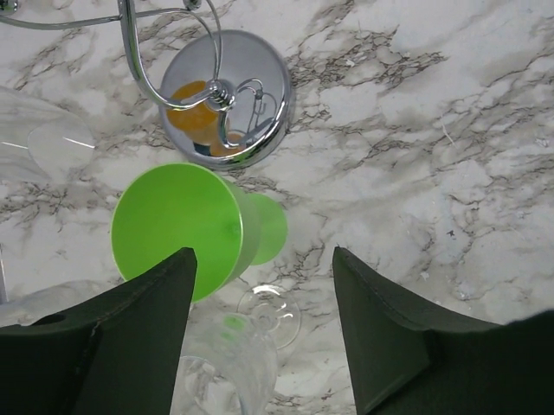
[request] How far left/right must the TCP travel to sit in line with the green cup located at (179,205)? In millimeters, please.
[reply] Left: 57 millimeters
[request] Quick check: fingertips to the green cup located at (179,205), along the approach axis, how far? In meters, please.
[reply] Approx. 0.060 meters
